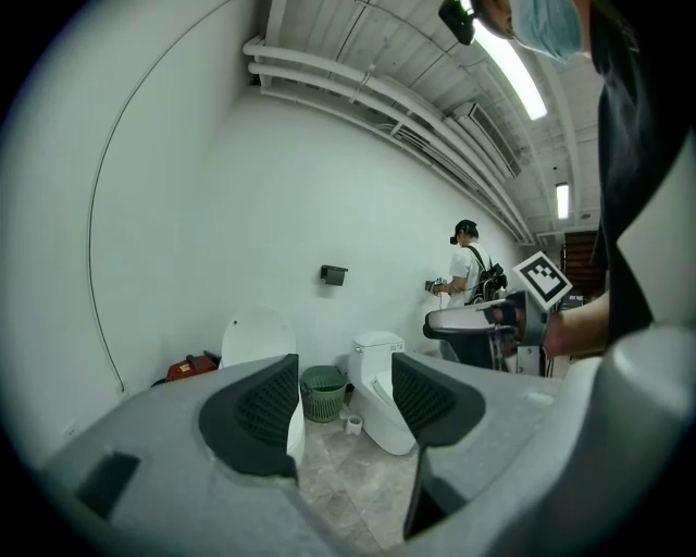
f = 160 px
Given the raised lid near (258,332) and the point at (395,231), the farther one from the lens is the point at (395,231).
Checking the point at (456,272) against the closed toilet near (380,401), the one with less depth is the closed toilet near (380,401).
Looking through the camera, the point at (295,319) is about 45.8 inches away.
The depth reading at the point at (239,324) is 28.7 inches.
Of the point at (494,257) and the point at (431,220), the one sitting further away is the point at (494,257).
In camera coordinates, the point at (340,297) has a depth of 51.9 inches.
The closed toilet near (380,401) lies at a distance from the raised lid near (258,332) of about 30.1 inches.
